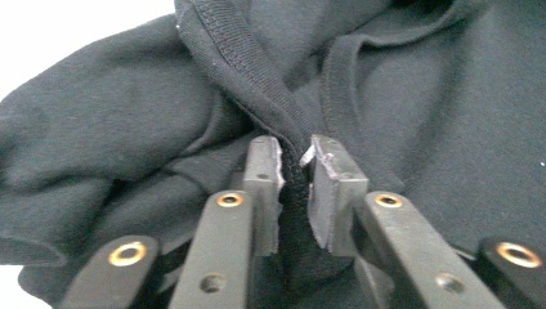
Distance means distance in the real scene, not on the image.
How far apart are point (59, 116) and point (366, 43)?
0.148 meters

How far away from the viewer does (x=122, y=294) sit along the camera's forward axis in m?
0.050

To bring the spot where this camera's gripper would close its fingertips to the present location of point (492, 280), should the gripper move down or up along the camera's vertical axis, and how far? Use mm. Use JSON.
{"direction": "down", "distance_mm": 22}

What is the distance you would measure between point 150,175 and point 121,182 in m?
0.012

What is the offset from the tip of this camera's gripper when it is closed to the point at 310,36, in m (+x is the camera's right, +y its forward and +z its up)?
(0.008, 0.022, 0.059)

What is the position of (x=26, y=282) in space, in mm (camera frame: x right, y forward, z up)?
(-80, 91, -42)

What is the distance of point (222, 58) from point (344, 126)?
0.058 metres

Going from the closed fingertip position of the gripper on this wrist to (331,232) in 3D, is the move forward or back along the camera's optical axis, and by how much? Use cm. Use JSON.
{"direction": "back", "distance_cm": 3.3}

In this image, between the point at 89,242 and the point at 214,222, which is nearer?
the point at 214,222

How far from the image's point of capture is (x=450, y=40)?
166mm

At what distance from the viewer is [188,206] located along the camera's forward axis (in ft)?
0.320

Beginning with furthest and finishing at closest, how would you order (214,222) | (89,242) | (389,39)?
(389,39)
(89,242)
(214,222)

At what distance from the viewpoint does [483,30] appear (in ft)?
0.541

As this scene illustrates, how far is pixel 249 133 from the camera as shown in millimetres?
114

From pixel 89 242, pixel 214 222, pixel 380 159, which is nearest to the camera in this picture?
pixel 214 222

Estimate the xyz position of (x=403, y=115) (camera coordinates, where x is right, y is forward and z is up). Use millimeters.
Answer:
(61, 131, 19)

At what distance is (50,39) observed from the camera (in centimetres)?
16.3

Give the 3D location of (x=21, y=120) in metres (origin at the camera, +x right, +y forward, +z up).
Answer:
(-0.084, 0.093, 0.011)

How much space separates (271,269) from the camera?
0.093 metres

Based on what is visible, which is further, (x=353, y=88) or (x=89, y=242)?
(x=353, y=88)

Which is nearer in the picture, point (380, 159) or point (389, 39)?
point (380, 159)

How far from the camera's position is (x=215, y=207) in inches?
2.62

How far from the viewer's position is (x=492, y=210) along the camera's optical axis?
108mm

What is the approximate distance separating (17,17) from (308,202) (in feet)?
0.685

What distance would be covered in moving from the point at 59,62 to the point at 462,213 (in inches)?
6.48

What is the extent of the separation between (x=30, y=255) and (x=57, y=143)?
0.119 ft

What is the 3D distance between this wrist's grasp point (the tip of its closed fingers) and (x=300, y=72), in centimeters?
4.8
